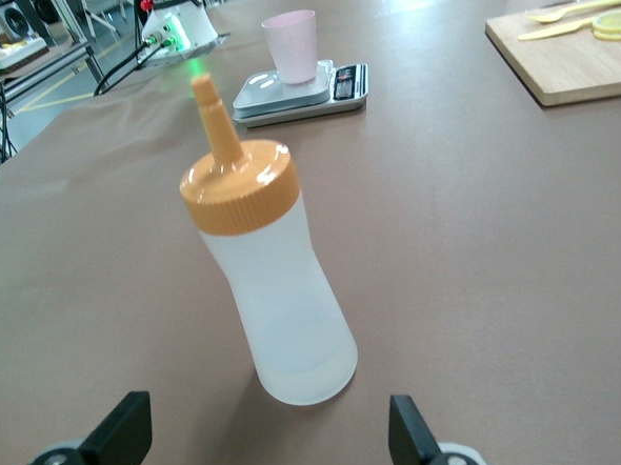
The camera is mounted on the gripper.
* **the bottle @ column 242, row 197 lateral offset from jaws:** Left by 0.5 inches.
* **fingertip plane to the bottle:** 0.4 inches.
